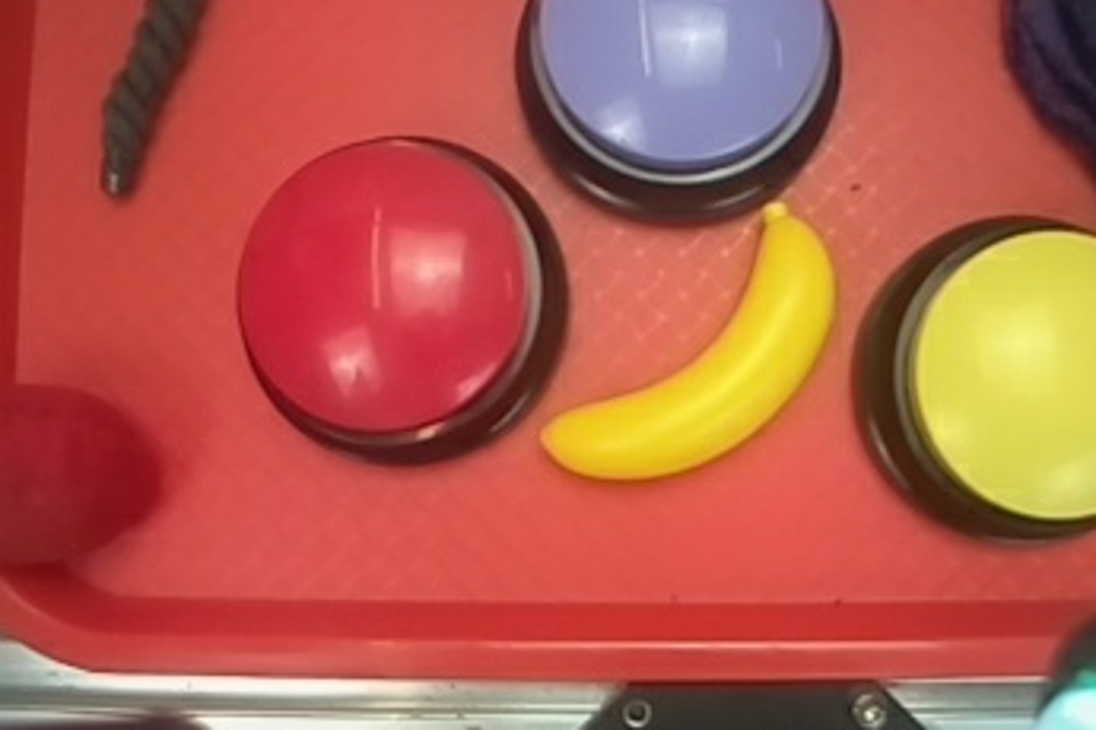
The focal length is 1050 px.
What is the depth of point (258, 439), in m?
0.28
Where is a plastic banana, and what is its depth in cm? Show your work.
Pixel: (706, 372)
Edge pixels: (601, 481), (828, 254)
Span in pixels = √((828 − 601)² + (481 − 254)²) = 321 px
Real span ≈ 8.1 cm
Distance from the camera = focal length × real span / span in pixels = 1050 × 8.1 / 321 = 26.5 cm
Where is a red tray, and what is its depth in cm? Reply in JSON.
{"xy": [52, 99], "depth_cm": 28.3}
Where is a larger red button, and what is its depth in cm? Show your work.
Pixel: (389, 284)
Edge pixels: (328, 157), (470, 441)
Span in pixels = √((470 − 328)² + (441 − 157)²) = 318 px
Real span ≈ 7.7 cm
Distance from the camera = focal length × real span / span in pixels = 1050 × 7.7 / 318 = 25.4 cm
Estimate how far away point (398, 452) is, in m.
0.26
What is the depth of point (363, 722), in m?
0.28
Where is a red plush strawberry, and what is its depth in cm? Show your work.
Pixel: (27, 477)
Edge pixels: (38, 385), (38, 566)
Span in pixels = 566 − 385 = 181 px
Real span ≈ 4.5 cm
Distance from the camera = focal length × real span / span in pixels = 1050 × 4.5 / 181 = 26.1 cm
